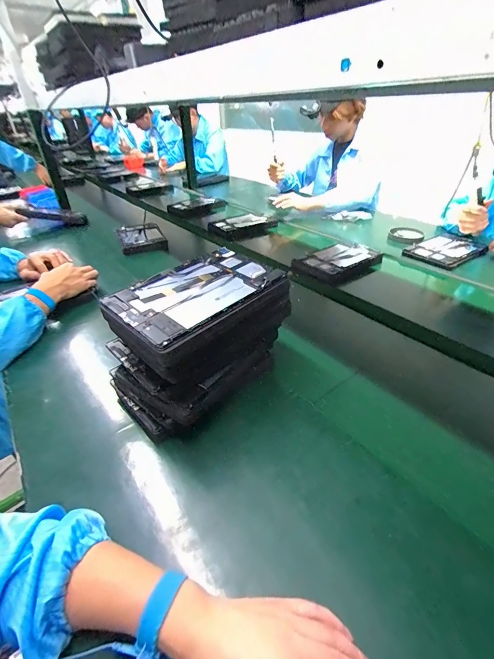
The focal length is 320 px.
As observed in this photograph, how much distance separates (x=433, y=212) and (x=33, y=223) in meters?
1.926

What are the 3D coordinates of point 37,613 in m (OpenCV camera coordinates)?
(-0.169, 0.229, 0.258)

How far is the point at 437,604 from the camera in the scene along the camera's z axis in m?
0.304

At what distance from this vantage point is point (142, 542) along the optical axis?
14.06 inches

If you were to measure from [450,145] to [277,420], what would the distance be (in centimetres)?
157.4

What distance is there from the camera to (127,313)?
416mm

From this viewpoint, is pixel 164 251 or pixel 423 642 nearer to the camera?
pixel 423 642

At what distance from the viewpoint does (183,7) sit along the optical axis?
49.0cm

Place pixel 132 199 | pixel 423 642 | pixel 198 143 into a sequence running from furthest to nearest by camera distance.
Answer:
pixel 198 143 → pixel 132 199 → pixel 423 642

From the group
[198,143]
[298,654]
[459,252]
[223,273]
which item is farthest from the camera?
[198,143]

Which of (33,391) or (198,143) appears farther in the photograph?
(198,143)

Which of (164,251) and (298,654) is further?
(164,251)

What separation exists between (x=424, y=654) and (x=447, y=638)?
2.7cm

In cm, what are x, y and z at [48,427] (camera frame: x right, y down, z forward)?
(-31.4, 15.5, 50.5)

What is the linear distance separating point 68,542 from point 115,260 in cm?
101.2

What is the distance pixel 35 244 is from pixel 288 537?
1542 millimetres

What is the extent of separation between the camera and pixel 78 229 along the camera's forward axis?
5.303ft

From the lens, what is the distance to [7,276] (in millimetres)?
1010

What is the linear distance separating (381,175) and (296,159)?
1.505ft

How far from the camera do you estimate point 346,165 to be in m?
1.615

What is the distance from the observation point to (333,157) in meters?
1.680

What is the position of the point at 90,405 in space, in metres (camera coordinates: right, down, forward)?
(-0.260, 0.127, 0.533)

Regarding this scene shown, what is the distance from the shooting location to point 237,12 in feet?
1.293
